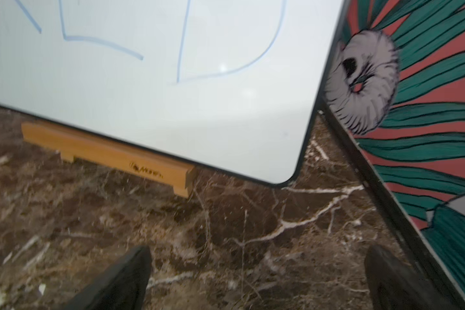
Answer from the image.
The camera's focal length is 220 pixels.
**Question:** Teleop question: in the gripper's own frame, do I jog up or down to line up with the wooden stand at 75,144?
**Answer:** Down.

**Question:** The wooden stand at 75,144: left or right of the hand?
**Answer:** Left.

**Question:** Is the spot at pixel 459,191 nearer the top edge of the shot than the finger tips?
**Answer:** Yes.

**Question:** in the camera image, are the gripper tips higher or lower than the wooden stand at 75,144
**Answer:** Lower.

